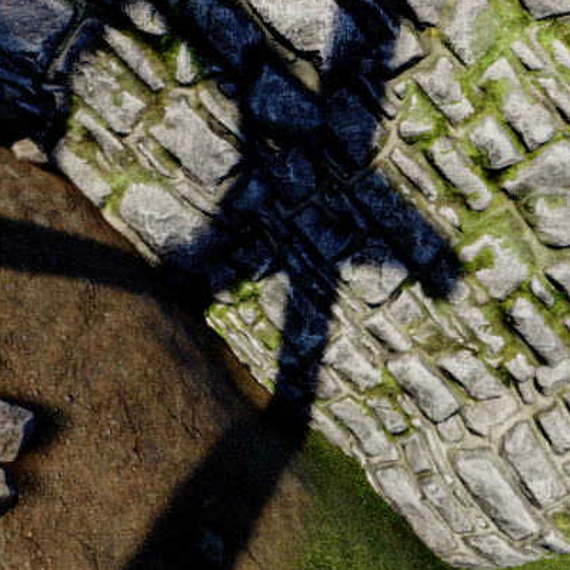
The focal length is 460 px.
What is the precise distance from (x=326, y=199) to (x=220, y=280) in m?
1.19

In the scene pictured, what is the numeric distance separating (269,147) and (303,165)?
28 cm

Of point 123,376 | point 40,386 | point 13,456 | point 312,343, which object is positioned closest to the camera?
point 13,456

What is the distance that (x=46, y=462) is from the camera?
2088 mm

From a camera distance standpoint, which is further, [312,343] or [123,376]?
[312,343]

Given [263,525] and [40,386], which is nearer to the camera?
[40,386]

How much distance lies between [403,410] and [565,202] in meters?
2.04

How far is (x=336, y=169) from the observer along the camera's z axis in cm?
336

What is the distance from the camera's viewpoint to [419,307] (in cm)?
358

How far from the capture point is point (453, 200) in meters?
3.26

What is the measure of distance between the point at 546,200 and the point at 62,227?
10.8 ft

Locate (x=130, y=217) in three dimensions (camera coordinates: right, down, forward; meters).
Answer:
(-1.26, -0.53, 3.69)

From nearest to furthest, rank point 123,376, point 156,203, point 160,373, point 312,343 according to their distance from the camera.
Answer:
point 123,376 → point 160,373 → point 156,203 → point 312,343

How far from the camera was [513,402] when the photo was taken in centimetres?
359

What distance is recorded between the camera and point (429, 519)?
401 centimetres

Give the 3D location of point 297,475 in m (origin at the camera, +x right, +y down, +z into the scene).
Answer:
(0.09, 1.48, 3.50)

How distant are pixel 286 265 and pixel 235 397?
1.19m

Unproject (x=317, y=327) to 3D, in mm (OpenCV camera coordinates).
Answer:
(272, 373, 3867)

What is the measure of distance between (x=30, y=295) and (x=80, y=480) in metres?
1.10

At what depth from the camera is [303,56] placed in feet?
10.1

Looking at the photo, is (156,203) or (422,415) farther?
(422,415)

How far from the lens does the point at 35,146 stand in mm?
3359

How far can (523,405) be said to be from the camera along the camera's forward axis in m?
3.57
